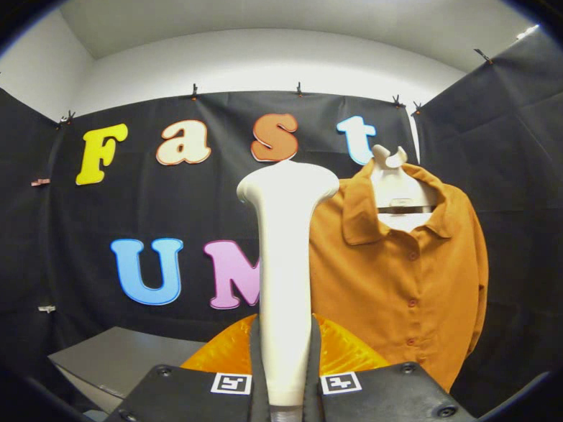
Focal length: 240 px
(1) State how much farther from the camera point (137, 235) is than the orange shirt located at (403, 282).
Solution: around 18.6 inches
(2) What is the distance between the orange shirt located at (403, 282) and the grey worktop located at (124, 359), measured point to point?
Solution: around 24.3 inches
(3) Depth reading at the grey worktop located at (124, 359)?
Solution: around 13.2 inches
